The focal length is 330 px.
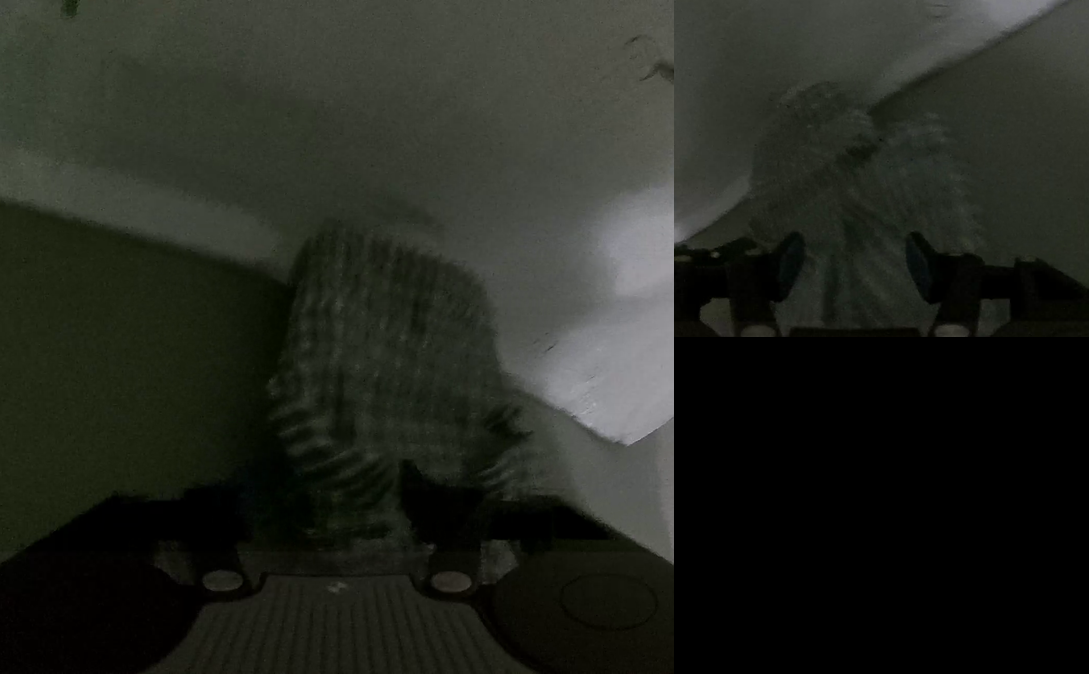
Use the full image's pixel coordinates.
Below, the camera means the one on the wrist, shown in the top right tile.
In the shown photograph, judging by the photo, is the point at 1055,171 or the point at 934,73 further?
the point at 934,73

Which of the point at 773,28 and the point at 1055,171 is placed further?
the point at 773,28

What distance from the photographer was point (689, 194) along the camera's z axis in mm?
449

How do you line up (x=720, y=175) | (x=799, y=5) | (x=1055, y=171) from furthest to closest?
(x=720, y=175) > (x=799, y=5) > (x=1055, y=171)

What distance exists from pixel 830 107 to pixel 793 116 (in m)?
0.05

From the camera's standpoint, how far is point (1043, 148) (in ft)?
0.64

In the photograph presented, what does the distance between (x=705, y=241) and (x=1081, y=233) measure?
52.8cm

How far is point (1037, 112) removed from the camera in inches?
8.29

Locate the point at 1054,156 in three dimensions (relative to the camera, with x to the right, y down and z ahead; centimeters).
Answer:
(10.9, -0.7, 18.7)

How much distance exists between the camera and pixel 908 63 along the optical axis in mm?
312

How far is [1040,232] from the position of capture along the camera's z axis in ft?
0.56

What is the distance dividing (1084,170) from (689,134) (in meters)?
0.41

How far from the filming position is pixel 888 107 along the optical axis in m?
0.33

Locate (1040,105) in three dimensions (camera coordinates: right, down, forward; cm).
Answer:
(11.3, -4.3, 21.2)

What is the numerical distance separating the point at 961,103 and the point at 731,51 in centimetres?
22.3

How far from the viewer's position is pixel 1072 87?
198 mm

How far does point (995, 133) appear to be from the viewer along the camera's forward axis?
0.749 feet

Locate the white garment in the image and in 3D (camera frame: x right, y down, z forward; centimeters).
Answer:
(717, 27), at (-15.4, -13.5, 26.4)
